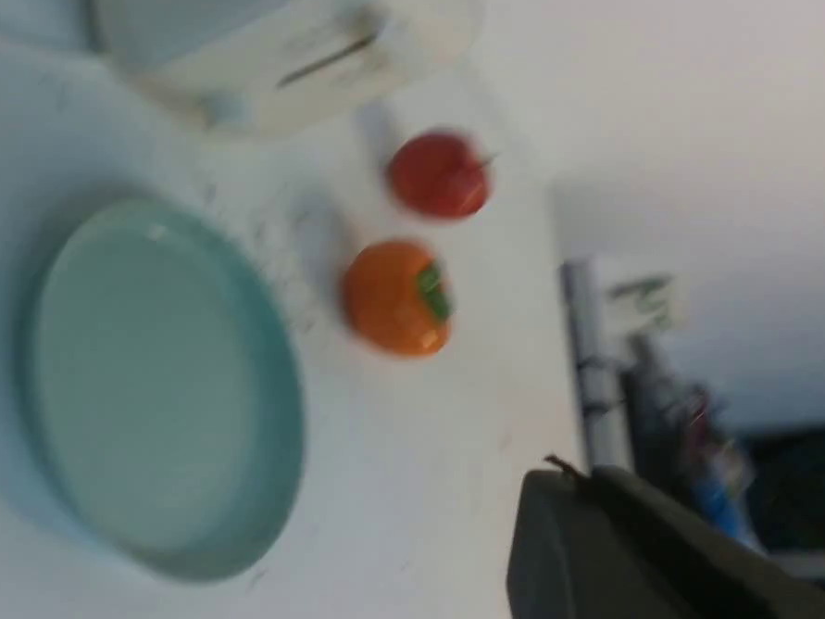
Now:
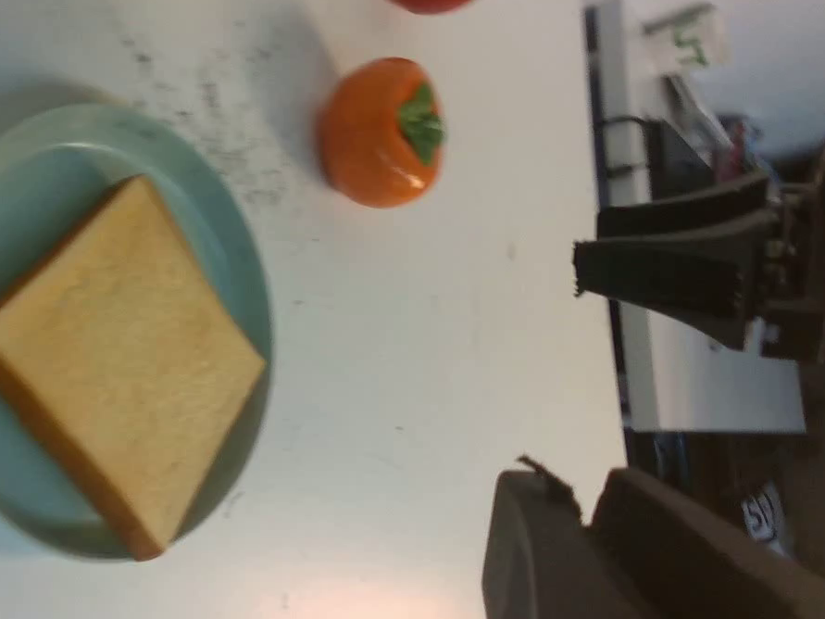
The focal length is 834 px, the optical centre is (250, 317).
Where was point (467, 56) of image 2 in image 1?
[465, 268]
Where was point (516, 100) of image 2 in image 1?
[504, 317]
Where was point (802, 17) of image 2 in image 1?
[756, 298]
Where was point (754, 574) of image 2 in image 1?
on the gripper
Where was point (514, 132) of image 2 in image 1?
[502, 344]
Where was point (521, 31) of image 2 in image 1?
[510, 261]
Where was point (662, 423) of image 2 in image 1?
out of view
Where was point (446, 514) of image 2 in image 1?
out of view
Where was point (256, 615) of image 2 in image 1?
out of view
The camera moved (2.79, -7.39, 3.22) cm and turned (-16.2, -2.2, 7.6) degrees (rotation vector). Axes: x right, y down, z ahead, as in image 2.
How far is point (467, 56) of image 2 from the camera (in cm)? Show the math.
Same point in image 1: (465, 268)
Lens distortion: small
Corrected for the turn = (465, 268) rotated by (16.2, 2.2, -7.6) degrees = (489, -14)
Disparity in y = -14 - 56 = -70 px
Pixels from centre = -14 - 317 = -331 px
Depth = (focal length * move down - pixels from centre * move ahead) / disparity = (834 * (-7.39) - (-331) * 3.22) / (-70) = (-6163.26 - (-1065.82)) / (-70) = -5097.44 / (-70) = 72.8 cm
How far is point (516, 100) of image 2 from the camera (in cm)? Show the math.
Same point in image 1: (504, 317)
Lens distortion: small
Corrected for the turn = (504, 317) rotated by (16.2, 2.2, -7.6) degrees = (534, 35)
Disparity in y = 35 - 100 = -65 px
Pixels from centre = 35 - 317 = -282 px
Depth = (focal length * move down - pixels from centre * move ahead) / disparity = (834 * (-7.39) - (-282) * 3.22) / (-65) = (-6163.26 - (-908.04)) / (-65) = -5255.22 / (-65) = 80.8 cm
